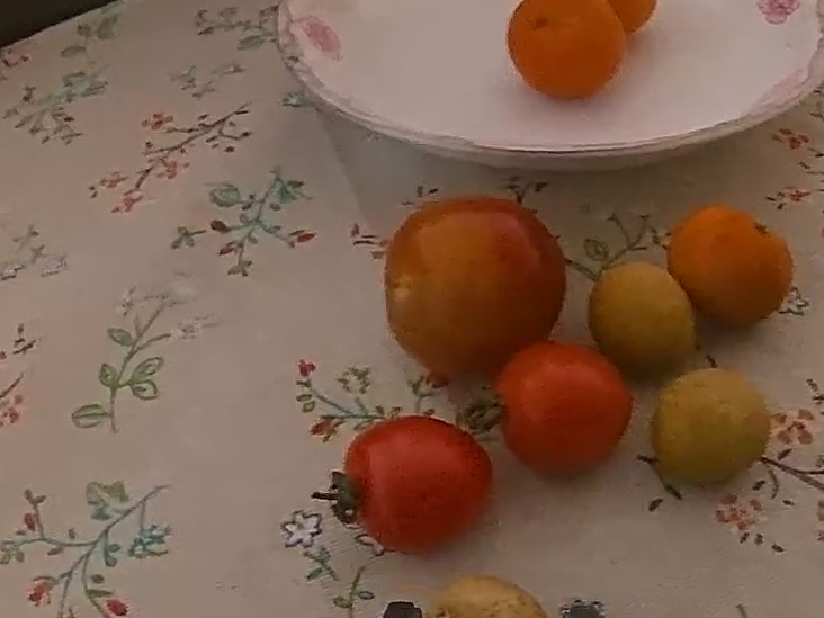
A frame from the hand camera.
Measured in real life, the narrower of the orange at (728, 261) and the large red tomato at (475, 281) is the orange.
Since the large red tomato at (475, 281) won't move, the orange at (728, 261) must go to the left in the image to meet it.
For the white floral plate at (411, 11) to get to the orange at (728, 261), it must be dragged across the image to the right.
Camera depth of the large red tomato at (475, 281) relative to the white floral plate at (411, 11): closer.
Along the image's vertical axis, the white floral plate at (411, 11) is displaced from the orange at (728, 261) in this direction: up.
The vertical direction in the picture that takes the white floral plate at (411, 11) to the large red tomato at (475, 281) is down.
